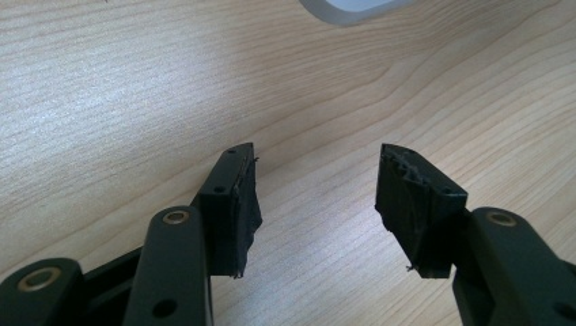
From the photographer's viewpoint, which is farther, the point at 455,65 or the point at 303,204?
the point at 455,65

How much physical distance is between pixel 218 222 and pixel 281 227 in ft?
0.184

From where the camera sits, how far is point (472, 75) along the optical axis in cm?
16.7

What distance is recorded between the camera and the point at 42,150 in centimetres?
9.4

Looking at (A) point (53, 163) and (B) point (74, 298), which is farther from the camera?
(A) point (53, 163)

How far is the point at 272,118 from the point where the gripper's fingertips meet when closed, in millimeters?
29

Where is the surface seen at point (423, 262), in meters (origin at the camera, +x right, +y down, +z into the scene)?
(0.036, 0.027, 0.079)

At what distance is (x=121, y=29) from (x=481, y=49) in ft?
0.603

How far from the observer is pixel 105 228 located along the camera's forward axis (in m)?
0.101

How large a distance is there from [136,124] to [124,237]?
1.58 inches

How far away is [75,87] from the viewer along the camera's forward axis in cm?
9.7

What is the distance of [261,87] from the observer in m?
0.121

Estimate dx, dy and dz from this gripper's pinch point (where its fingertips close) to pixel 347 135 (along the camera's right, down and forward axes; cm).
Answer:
(1.7, -1.5, 2.5)

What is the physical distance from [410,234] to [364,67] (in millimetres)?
87

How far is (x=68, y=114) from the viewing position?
0.096 m

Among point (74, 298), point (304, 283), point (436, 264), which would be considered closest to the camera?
point (74, 298)

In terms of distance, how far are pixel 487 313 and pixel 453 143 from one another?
0.388 ft

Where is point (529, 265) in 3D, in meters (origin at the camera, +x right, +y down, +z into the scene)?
(0.046, 0.019, 0.056)

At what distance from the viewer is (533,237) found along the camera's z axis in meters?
0.063

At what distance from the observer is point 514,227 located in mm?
66

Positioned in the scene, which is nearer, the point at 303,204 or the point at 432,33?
the point at 303,204

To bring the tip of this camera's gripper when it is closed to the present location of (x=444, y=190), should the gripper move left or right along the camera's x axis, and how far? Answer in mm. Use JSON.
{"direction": "right", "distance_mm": 29}

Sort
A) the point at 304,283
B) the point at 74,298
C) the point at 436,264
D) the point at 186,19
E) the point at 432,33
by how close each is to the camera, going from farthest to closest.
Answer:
the point at 432,33
the point at 304,283
the point at 186,19
the point at 436,264
the point at 74,298

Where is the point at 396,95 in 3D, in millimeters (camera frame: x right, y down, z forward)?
(54, -34, 147)

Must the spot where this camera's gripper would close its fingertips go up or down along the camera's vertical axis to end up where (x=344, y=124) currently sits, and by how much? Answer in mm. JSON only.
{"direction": "up", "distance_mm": 20}

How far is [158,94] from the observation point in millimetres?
106
